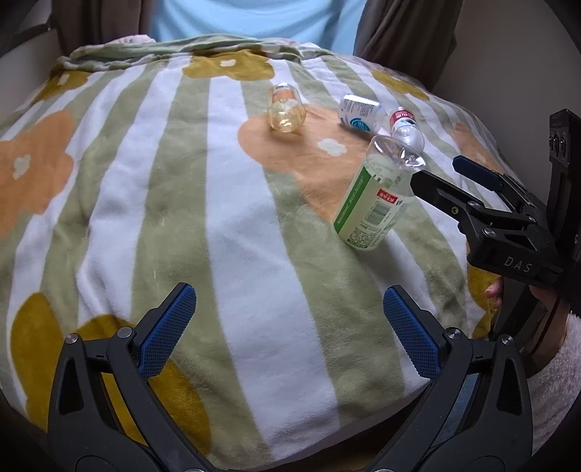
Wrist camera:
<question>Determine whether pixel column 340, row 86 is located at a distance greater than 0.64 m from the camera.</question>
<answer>No</answer>
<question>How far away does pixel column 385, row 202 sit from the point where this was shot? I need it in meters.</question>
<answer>0.183 m</answer>
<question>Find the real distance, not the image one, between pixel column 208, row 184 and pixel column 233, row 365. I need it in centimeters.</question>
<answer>18.5 cm</answer>
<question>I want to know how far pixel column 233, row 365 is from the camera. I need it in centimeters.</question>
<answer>13.5 cm</answer>
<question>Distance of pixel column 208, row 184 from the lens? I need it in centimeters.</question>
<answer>23.7 cm</answer>
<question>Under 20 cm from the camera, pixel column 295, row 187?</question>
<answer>No</answer>
